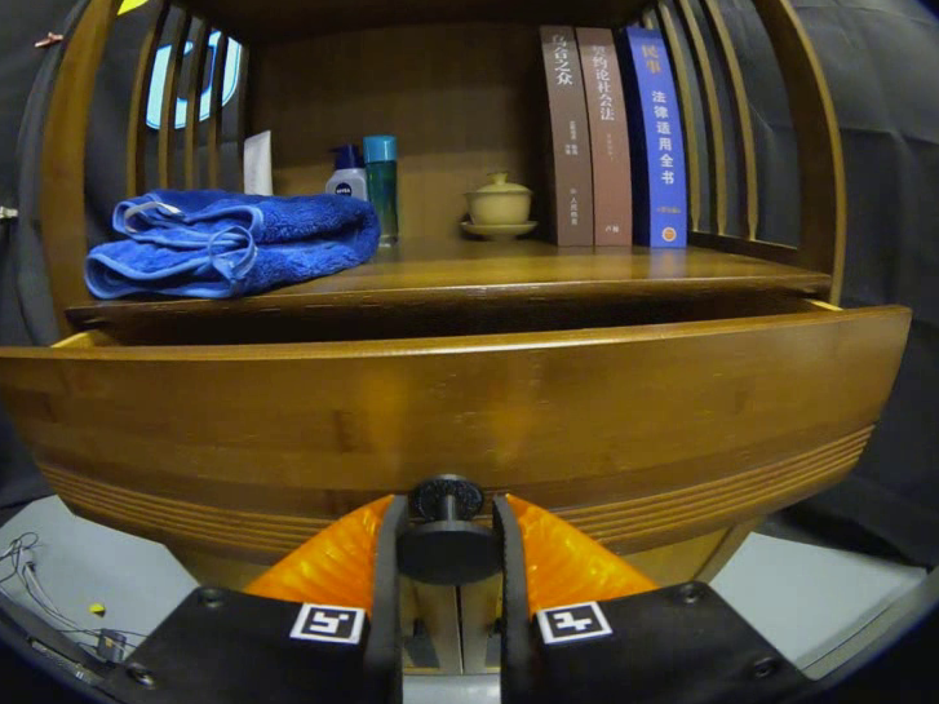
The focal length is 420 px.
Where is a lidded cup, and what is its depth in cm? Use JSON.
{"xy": [499, 202], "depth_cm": 42.7}
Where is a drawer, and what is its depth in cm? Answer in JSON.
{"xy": [446, 411], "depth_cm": 13.5}
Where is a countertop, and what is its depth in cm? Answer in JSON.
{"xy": [523, 275], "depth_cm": 22.3}
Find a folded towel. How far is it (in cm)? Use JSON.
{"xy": [226, 243], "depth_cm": 21.7}
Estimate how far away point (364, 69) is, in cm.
45.3
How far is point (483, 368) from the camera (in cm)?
13.2
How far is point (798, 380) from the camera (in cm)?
13.9
